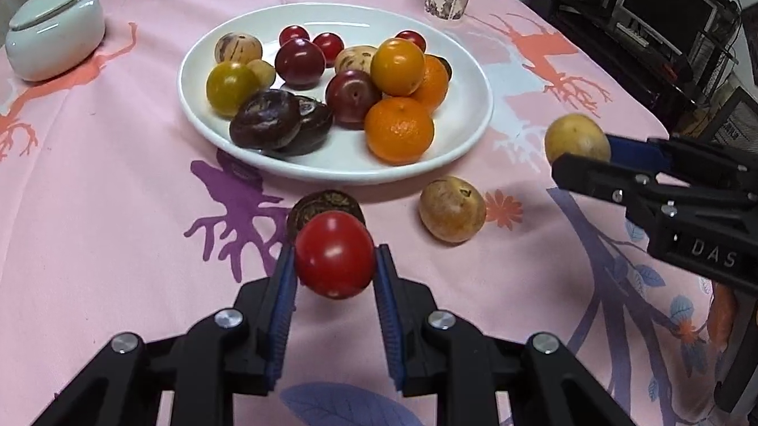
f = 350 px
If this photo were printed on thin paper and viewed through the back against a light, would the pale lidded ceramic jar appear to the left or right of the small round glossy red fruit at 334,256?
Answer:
right
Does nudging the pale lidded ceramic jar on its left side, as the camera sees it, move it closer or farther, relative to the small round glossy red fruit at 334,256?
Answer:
closer
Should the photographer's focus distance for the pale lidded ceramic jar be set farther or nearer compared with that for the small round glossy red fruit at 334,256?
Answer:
farther
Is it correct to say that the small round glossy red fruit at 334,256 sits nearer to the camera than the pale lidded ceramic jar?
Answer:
yes
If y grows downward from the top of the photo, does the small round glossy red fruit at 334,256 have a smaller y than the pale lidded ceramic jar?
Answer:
no
